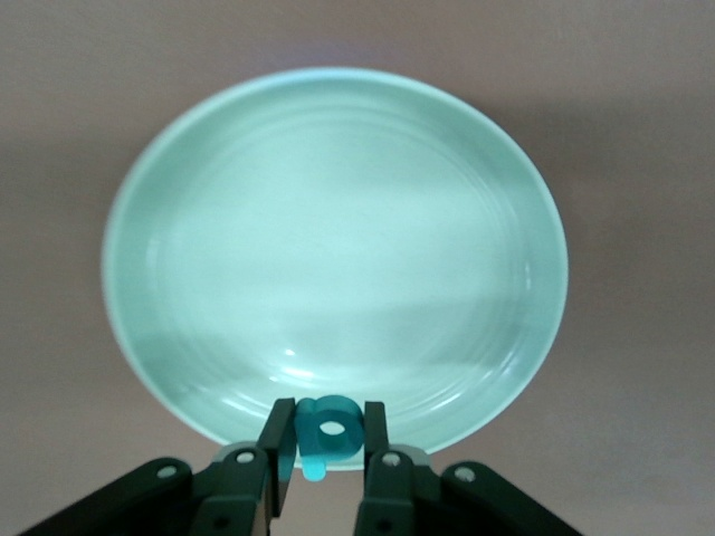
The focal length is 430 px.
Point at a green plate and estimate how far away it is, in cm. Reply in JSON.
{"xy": [334, 222], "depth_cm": 19.4}
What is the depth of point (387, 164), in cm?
18.2
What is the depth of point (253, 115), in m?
0.165
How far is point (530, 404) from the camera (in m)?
0.250
